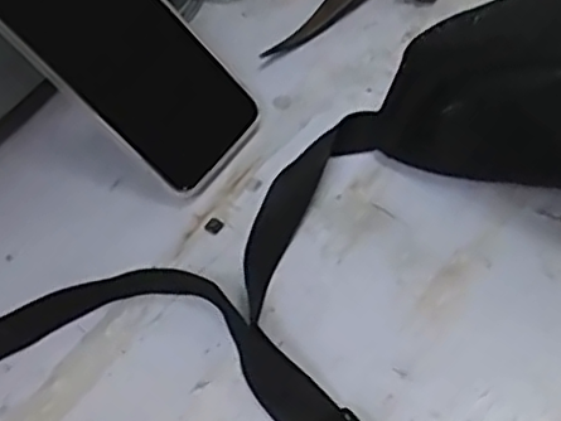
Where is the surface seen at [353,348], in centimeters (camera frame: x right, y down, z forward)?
(3.7, 6.9, 38.6)

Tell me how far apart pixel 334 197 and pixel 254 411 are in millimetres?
131

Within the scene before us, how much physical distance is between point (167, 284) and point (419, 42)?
0.185 m

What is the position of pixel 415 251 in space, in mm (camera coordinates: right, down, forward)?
(72, 22, 413)

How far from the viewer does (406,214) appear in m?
0.425

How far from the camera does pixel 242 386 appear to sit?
1.241 ft

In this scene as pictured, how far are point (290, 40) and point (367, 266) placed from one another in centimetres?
17.2

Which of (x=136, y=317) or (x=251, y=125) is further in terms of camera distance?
(x=251, y=125)

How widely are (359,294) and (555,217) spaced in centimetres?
11.5

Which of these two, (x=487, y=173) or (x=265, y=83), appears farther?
(x=265, y=83)

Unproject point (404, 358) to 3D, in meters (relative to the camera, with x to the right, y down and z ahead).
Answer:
(0.061, 0.073, 0.378)

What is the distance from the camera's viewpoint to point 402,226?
16.63 inches

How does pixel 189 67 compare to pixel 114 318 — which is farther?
pixel 189 67

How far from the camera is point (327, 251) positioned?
42.2 cm

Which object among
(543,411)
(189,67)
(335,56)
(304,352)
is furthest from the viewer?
(335,56)

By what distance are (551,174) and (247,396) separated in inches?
7.53

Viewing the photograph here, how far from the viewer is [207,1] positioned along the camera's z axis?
21.32 inches

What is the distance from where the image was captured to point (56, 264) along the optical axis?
435 millimetres

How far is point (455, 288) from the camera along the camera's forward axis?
39.7 centimetres

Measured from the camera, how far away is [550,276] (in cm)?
39.4

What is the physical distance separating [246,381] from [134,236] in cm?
11.1

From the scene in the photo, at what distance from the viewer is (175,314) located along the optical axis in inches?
16.04

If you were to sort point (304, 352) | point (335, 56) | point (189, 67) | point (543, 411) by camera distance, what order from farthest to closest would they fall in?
point (335, 56), point (189, 67), point (304, 352), point (543, 411)
